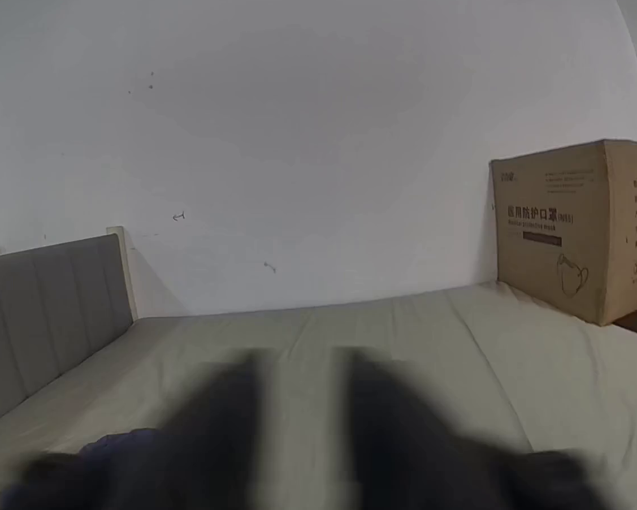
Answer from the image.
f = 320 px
**Need to know the nearer one: the point at x=337, y=60 or the point at x=239, y=422.**
the point at x=239, y=422

**Now find how far the point at x=326, y=329 is from the point at x=208, y=92. I need it in mm.**
950 mm

**Compare the point at x=91, y=323 with the point at x=140, y=99: which one is closer to the camera?**
the point at x=91, y=323

